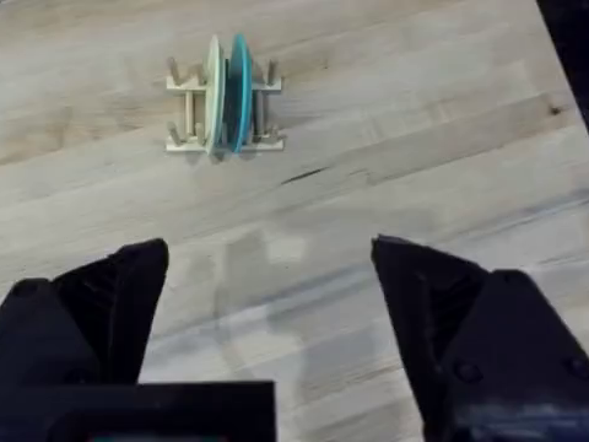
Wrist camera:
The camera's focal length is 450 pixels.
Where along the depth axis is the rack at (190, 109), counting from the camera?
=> Estimated at 49.0 cm.
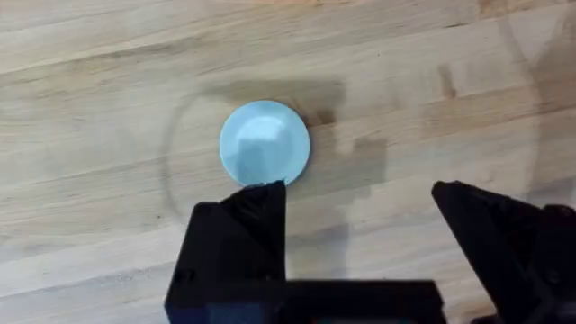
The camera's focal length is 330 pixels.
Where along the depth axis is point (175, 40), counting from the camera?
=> Estimated at 40.4 cm.
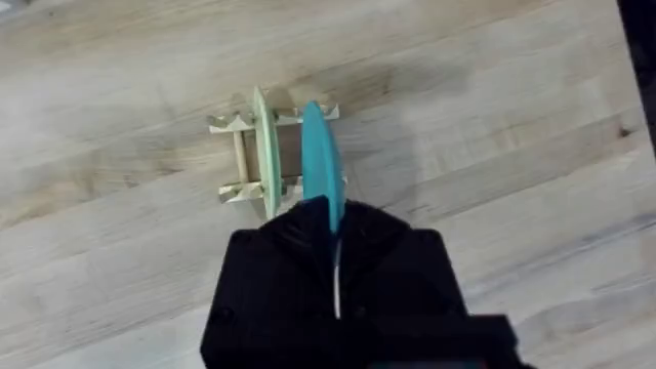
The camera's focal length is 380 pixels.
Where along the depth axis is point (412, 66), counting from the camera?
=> Estimated at 39.1 cm.
